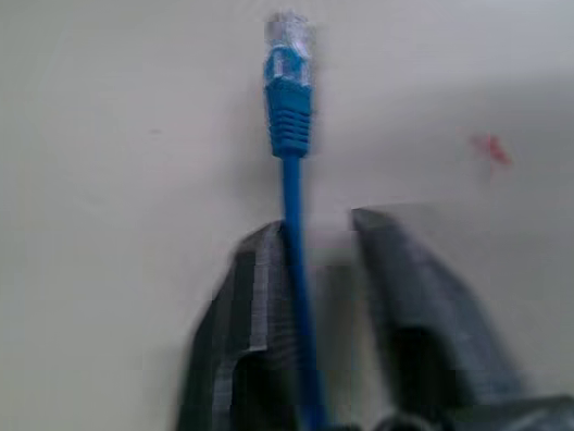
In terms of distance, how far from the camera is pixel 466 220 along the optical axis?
0.105 m

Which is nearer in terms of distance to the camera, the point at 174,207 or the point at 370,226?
the point at 370,226

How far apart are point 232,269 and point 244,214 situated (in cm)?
3.7

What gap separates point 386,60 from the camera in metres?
0.118

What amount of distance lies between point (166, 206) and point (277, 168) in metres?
0.033

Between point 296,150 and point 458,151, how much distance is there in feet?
0.138

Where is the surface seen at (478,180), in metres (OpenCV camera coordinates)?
(0.049, -0.009, 0.109)

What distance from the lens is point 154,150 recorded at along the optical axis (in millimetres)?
122

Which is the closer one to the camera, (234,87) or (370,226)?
(370,226)

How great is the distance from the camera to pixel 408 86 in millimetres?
116

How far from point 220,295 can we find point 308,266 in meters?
0.035

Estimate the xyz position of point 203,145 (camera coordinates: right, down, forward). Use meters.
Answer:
(-0.024, -0.020, 0.121)

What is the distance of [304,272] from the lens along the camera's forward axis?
0.336 feet

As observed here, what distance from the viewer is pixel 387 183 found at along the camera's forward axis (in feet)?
0.356

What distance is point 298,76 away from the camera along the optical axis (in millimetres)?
111

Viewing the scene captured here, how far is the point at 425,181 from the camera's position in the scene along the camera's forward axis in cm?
10.8

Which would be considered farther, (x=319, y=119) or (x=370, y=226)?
(x=319, y=119)

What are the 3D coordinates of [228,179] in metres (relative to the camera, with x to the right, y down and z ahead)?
(-0.016, -0.010, 0.118)

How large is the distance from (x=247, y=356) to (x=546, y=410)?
1.56 inches

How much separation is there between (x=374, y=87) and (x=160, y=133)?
62 mm

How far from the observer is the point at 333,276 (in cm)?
10.6
